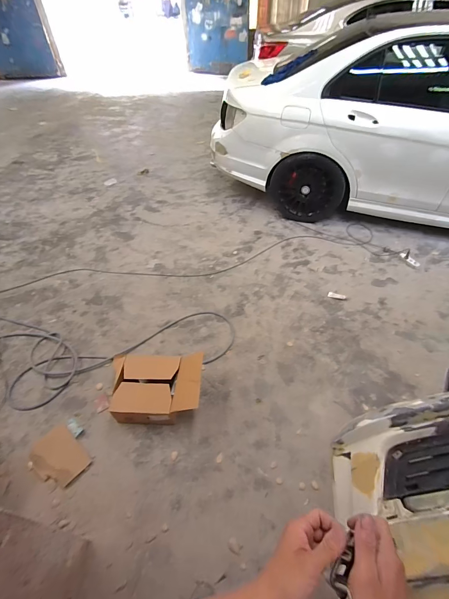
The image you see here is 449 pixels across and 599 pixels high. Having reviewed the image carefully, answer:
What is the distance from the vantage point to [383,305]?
6.834ft

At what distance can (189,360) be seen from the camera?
1549 mm

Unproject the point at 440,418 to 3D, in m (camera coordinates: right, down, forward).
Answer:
(0.458, 0.251, 0.645)

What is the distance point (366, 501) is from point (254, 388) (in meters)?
1.050

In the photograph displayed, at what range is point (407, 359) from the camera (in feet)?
5.959

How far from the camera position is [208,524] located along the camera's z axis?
1329 millimetres

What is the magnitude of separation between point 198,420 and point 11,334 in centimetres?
136.7

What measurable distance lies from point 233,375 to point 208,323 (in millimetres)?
411

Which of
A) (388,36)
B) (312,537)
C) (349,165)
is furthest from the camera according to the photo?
(349,165)

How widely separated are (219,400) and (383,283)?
1452 millimetres

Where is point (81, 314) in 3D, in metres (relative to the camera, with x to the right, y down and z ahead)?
(-0.983, 0.106, 2.100)

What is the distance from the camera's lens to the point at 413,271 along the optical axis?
2319 mm

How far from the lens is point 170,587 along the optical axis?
1.150 m

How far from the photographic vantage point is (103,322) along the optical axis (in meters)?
2.063

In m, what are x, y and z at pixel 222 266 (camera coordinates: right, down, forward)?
(-0.014, -0.256, 2.398)

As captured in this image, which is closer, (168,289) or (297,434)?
(297,434)

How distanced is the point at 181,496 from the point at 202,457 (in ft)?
0.606

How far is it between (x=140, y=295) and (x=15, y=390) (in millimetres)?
928

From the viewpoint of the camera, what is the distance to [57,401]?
173.1 centimetres

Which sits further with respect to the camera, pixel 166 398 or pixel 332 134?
pixel 332 134

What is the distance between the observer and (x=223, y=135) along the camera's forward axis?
8.600 feet

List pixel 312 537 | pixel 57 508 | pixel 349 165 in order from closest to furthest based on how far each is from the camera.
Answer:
pixel 312 537 → pixel 57 508 → pixel 349 165
